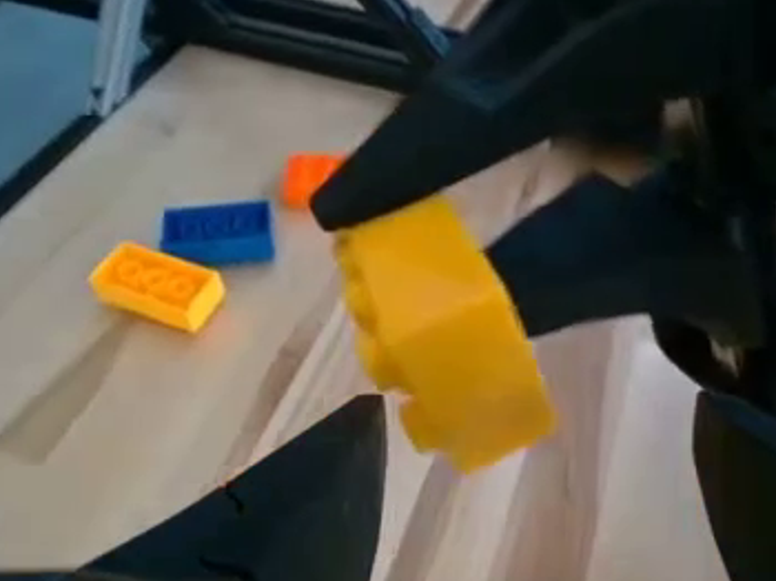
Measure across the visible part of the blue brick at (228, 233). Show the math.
Real size ~ 6.4 cm
Endpoints: (162, 238), (270, 230)
Apparent size = sqrt((270 - 162)**2 + (238 - 230)**2) = 108 px
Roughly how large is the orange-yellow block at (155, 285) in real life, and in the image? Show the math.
Real size ~ 7.1 cm
Endpoints: (98, 265), (216, 306)
Apparent size = sqrt((216 - 98)**2 + (306 - 265)**2) = 125 px
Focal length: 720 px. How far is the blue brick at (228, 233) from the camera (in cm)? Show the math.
Distance from the camera = focal length * real size / apparent size = 720 * 6.4 / 108 = 42.7 cm
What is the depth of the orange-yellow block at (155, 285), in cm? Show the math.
Distance from the camera = focal length * real size / apparent size = 720 * 7.1 / 125 = 40.9 cm
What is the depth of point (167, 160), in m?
0.499
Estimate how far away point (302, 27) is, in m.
0.589
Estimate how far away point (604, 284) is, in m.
0.162
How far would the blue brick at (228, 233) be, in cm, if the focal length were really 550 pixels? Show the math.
Distance from the camera = focal length * real size / apparent size = 550 * 6.4 / 108 = 32.6 cm
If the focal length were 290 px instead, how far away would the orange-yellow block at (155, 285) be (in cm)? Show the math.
Distance from the camera = focal length * real size / apparent size = 290 * 7.1 / 125 = 16.5 cm
